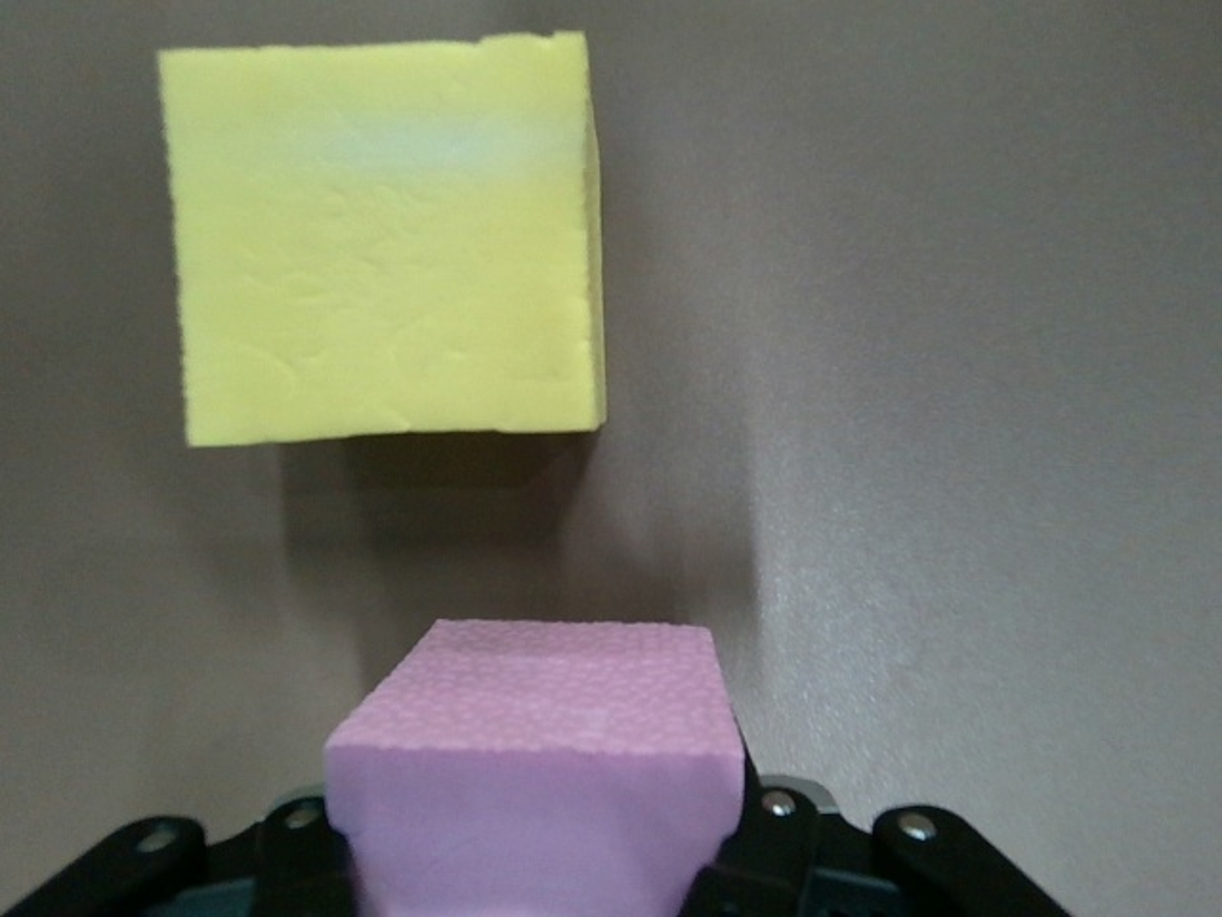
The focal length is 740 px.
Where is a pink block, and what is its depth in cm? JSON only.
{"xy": [537, 768], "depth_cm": 10.4}
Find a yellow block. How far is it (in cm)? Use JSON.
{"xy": [388, 243], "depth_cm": 10.8}
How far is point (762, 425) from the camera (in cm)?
16.9
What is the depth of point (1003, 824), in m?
0.17
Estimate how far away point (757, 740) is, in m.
0.17
